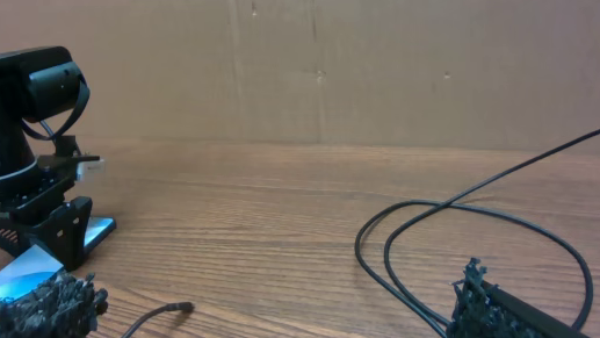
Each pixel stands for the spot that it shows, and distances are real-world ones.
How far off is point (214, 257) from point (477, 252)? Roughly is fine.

0.27 meters

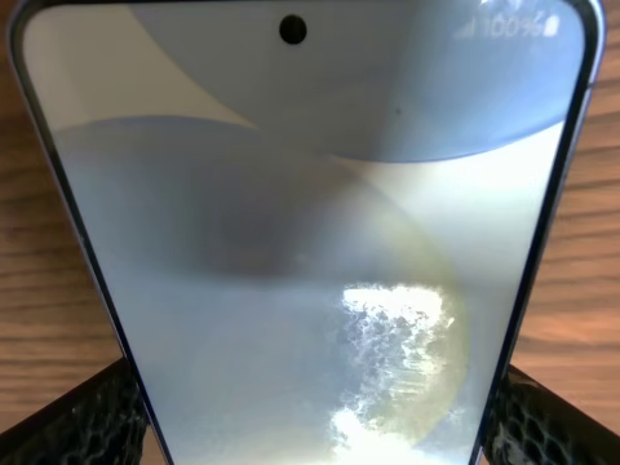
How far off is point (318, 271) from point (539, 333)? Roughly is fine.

0.07 meters

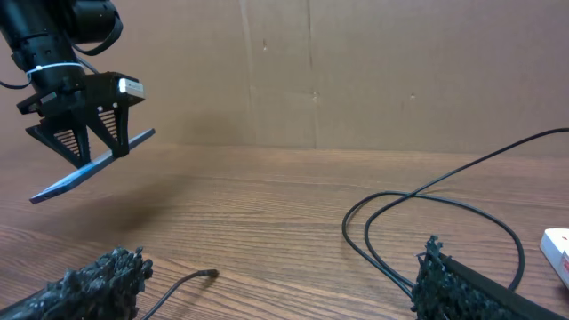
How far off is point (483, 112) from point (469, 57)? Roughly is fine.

0.10 meters

